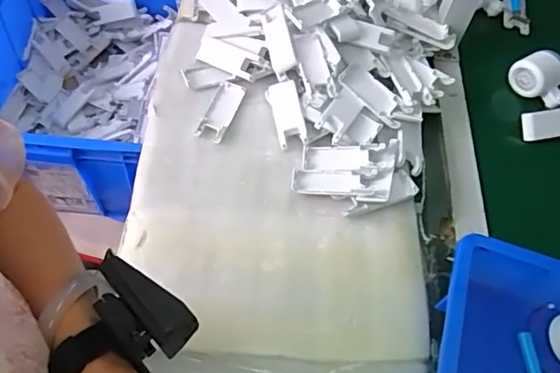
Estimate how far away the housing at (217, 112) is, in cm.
73.6
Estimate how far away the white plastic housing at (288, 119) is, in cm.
72.5
